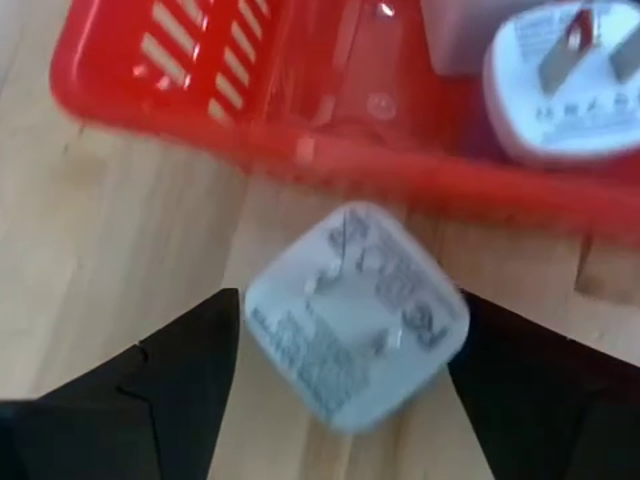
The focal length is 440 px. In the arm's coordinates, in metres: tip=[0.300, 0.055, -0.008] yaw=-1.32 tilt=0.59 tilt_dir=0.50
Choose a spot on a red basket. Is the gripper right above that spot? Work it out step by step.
Red basket: pixel (292, 84)
Where the gripper would land: (351, 310)
Gap right in the picture ~ -0.015 m
Gap up in the picture ~ 0.063 m
Picture right, in the arm's axes = (cos(yaw), sin(yaw)) = (cos(-1.32), sin(-1.32)) = (0.248, -0.969)
Picture up, in the arm's axes = (-sin(yaw), cos(yaw)) = (0.969, 0.248)
Move = gap right * picture right + gap up * picture up = -0.015 * (0.248, -0.969) + 0.063 * (0.969, 0.248) = (0.057, 0.030) m
New position = tip + move = (0.300, 0.055) + (0.057, 0.030) = (0.357, 0.085) m
Length of the move = sqrt(0.057**2 + 0.030**2) = 0.064 m
Lined up (within 0.02 m)? 0.064 >= 0.02, so no
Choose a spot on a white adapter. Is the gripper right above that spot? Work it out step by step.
White adapter: pixel (580, 99)
Where the gripper would land: (351, 310)
Gap right in the picture ~ 0.044 m
Gap up in the picture ~ 0.035 m
Picture right, in the arm's axes = (cos(yaw), sin(yaw)) = (cos(-1.32), sin(-1.32)) = (0.248, -0.969)
Picture up, in the arm's axes = (-sin(yaw), cos(yaw)) = (0.969, 0.248)
Move = gap right * picture right + gap up * picture up = 0.044 * (0.248, -0.969) + 0.035 * (0.969, 0.248) = (0.045, -0.034) m
New position = tip + move = (0.300, 0.055) + (0.045, -0.034) = (0.345, 0.021) m
Length of the move = sqrt(0.045**2 + (-0.034)**2) = 0.056 m
Lined up (within 0.02 m)? 0.056 >= 0.02, so no
